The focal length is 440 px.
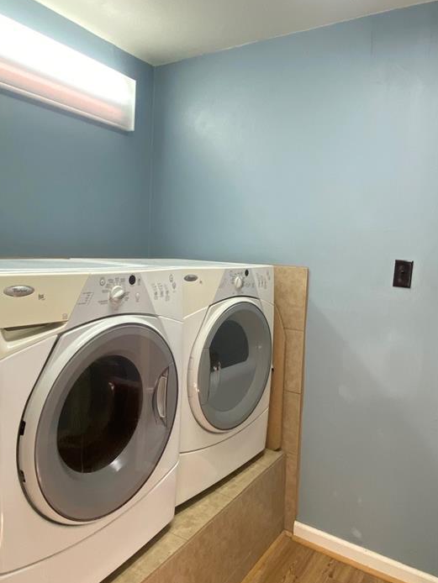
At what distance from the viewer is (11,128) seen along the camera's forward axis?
1711mm

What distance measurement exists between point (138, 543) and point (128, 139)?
1788 mm

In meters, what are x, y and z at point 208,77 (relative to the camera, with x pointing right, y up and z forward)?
(-0.05, 1.06, 2.19)

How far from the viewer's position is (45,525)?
1.01 metres

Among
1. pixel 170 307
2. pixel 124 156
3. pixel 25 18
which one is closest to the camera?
pixel 170 307

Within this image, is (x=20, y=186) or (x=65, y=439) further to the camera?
(x=20, y=186)

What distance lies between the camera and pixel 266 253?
205 cm

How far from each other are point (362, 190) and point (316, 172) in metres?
0.22

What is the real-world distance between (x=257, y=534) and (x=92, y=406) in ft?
3.24

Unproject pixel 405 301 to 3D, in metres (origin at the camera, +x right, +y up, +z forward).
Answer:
(0.72, -0.04, 1.72)

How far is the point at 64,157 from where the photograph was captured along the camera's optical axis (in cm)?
192

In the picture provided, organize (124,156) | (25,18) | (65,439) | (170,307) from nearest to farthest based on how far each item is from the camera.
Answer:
1. (65,439)
2. (170,307)
3. (25,18)
4. (124,156)

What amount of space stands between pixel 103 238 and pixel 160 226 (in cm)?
35

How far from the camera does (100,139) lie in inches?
81.8

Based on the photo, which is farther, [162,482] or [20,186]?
[20,186]

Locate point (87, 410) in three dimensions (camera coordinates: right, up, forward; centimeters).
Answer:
(-36, -33, 122)

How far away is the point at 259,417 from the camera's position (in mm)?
1888

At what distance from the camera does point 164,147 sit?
92.9 inches

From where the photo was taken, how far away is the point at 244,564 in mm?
1692

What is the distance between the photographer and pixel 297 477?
1981mm

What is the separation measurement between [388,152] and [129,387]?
1.32m

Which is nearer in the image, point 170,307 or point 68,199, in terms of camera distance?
point 170,307

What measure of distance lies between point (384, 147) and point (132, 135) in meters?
1.23
